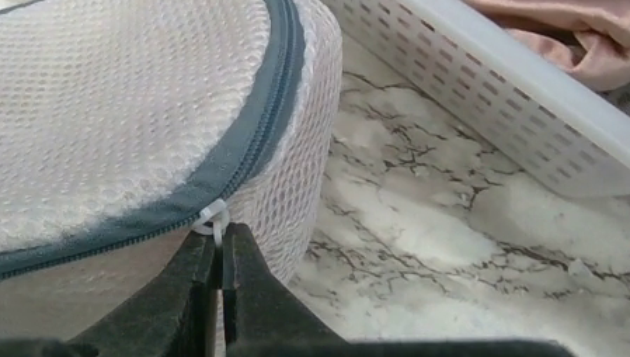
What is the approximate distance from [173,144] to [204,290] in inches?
1.74

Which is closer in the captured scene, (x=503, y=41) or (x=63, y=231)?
(x=63, y=231)

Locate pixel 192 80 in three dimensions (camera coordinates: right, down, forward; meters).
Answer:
(-0.030, -0.024, 0.146)

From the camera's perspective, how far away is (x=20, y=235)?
4.83 inches

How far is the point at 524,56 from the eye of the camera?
192mm

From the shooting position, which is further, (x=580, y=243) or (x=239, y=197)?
(x=580, y=243)

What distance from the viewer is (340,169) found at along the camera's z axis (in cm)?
28.8

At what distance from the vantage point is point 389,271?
0.894 feet

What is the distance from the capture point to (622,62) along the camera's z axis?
0.22 meters

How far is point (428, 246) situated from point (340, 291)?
45mm

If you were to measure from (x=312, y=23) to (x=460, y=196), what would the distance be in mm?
151

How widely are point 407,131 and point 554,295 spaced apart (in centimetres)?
9.6

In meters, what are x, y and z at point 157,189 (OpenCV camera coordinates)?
(-0.034, 0.002, 0.129)

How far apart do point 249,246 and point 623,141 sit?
0.396 ft

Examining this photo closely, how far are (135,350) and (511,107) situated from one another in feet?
0.65

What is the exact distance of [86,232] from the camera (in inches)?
4.93

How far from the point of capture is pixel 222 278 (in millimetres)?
112

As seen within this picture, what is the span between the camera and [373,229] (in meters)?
0.28

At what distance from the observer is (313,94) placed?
155mm

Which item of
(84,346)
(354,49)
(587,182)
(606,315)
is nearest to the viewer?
(84,346)

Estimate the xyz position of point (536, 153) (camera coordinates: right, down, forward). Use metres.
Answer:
(0.090, -0.010, 0.260)

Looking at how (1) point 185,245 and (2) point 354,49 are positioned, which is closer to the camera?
(1) point 185,245

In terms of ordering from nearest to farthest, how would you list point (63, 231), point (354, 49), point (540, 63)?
point (63, 231)
point (540, 63)
point (354, 49)
